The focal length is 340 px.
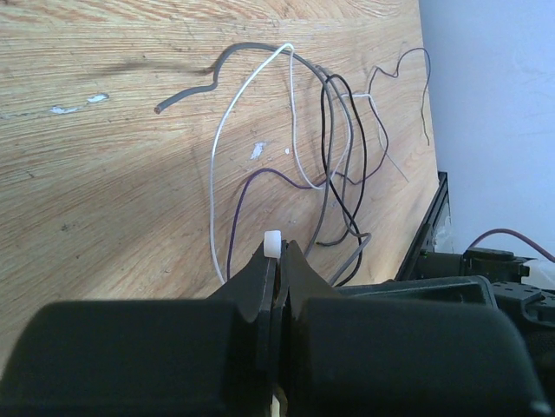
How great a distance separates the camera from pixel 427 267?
0.508 metres

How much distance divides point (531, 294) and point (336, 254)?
0.512ft

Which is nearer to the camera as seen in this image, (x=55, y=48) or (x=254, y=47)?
(x=55, y=48)

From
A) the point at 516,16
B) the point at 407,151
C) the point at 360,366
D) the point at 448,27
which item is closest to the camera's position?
the point at 360,366

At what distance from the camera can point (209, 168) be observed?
192 millimetres

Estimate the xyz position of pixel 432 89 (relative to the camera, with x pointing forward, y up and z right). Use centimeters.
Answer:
(68.0, 24.2, 31.1)

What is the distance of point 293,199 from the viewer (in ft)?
0.856

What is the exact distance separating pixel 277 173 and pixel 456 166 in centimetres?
62.7

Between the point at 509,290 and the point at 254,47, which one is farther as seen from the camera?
the point at 509,290

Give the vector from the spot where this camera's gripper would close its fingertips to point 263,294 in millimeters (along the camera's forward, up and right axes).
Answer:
(-65, -3, 3)

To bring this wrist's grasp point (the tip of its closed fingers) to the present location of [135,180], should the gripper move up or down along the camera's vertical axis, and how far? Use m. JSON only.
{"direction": "up", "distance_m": 0.031}

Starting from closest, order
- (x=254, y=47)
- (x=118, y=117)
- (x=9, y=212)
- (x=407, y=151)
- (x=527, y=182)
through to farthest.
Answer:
(x=9, y=212) → (x=118, y=117) → (x=254, y=47) → (x=407, y=151) → (x=527, y=182)

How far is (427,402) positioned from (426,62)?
2.283ft

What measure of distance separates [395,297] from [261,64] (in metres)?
0.173

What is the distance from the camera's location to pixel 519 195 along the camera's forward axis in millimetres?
697

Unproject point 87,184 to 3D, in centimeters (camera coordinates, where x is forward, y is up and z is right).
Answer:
(13.8, 1.0, -7.8)

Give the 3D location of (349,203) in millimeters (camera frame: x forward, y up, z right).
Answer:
(341, 6, 71)

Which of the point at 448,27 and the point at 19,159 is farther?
the point at 448,27

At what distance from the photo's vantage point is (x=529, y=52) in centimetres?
58.2

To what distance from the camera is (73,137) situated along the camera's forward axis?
134mm

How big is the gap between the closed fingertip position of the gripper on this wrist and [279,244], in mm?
21

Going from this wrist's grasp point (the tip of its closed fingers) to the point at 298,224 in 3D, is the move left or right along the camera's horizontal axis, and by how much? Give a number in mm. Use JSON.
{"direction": "right", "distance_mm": 23}

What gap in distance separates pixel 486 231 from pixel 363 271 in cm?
54.9

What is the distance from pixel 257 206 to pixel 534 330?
8.68 inches

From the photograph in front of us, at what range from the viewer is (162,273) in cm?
16.7

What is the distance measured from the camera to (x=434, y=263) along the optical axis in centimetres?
50.5

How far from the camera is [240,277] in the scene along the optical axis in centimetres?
9.8
